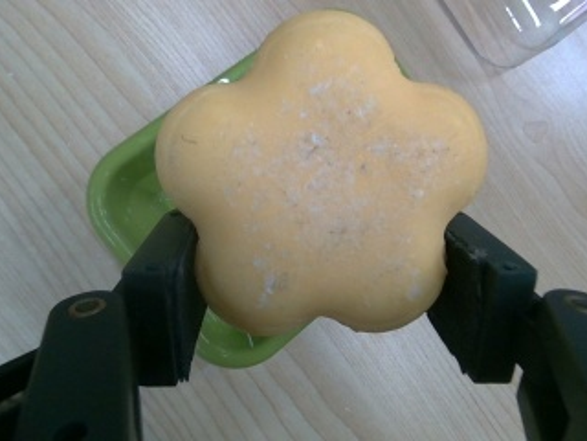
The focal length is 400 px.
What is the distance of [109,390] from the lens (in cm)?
5.1

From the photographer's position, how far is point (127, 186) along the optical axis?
134 millimetres

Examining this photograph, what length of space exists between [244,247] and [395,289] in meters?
0.030

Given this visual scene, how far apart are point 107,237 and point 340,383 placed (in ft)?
0.394

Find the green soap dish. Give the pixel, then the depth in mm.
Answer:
[116,195], 131 mm

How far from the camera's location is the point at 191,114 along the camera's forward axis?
0.247ft

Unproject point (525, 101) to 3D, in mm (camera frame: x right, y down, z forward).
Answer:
(120, -61, 206)

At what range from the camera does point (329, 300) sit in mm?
78

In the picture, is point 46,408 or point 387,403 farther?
point 387,403

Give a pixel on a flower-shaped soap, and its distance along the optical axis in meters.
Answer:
[323,169], 0.075 meters

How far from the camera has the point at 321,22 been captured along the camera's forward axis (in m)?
0.075

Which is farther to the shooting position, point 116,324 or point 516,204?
point 516,204

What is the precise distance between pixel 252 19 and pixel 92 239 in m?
0.116

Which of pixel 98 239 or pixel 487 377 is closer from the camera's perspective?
pixel 487 377

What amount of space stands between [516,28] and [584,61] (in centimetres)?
5.5

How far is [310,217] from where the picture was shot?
0.246 feet

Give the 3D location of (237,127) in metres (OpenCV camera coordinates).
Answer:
(-0.010, -0.017, 0.074)

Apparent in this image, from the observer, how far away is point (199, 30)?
16.9 cm

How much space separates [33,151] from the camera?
15.7cm
